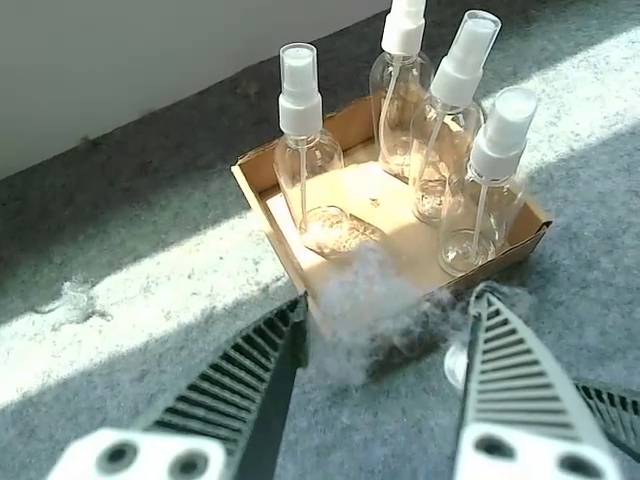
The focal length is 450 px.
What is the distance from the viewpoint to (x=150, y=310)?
31.1 cm

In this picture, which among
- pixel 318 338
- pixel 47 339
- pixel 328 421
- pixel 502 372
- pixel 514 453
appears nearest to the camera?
pixel 514 453

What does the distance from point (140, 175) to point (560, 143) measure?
0.321 meters

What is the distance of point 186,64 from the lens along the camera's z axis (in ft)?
1.338

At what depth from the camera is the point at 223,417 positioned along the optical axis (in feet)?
0.291

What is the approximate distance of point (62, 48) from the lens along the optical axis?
1.156ft

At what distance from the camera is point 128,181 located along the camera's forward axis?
365mm

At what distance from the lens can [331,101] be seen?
1.228 ft

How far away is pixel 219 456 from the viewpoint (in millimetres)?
75

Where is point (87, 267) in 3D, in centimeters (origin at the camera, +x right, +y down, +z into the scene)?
(-17.1, 2.0, 33.4)

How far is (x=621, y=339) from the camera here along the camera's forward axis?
261 millimetres

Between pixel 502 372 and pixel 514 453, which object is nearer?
pixel 514 453

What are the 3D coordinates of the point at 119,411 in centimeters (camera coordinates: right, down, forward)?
(-12.4, 10.7, 28.2)

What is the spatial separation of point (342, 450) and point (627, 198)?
24.5 centimetres

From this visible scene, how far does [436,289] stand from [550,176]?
0.399 ft

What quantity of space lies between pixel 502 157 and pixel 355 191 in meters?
0.137

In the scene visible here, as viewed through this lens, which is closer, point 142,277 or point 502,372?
point 502,372

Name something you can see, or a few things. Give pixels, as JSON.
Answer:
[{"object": "lone bottle", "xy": [305, 175]}]
